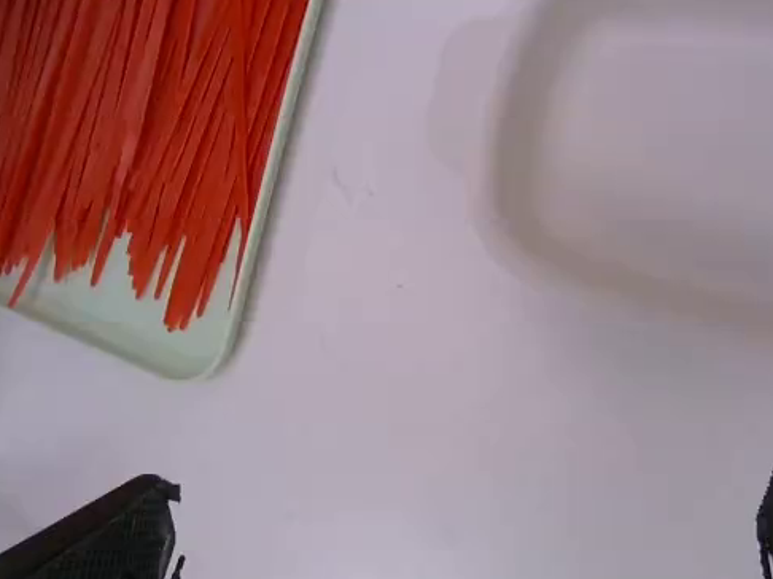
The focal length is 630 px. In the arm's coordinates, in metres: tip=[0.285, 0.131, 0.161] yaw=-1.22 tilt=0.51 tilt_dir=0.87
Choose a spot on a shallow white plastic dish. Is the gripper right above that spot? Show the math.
Shallow white plastic dish: at (105, 317)
Spot straight below the gripper: (589, 347)
Gap right in the image ≈ -0.271 m
Gap up in the image ≈ 0.011 m
Image right, in the arm's axes = (cos(yaw), sin(yaw)) = (cos(-1.22), sin(-1.22)) = (0.344, -0.939)
Image up, in the arm's axes = (-sin(yaw), cos(yaw)) = (0.939, 0.344)
Move = gap right × image right + gap up × image up = -0.271 × (0.344, -0.939) + 0.011 × (0.939, 0.344) = (-0.083, 0.258) m
Goal = tip + move = (0.285, 0.131) + (-0.083, 0.258) = (0.202, 0.389) m
Distance to move = √((-0.083)² + 0.258²) = 0.271 m
Lined up (within 0.02 m)? 0.271 ≥ 0.02, so no
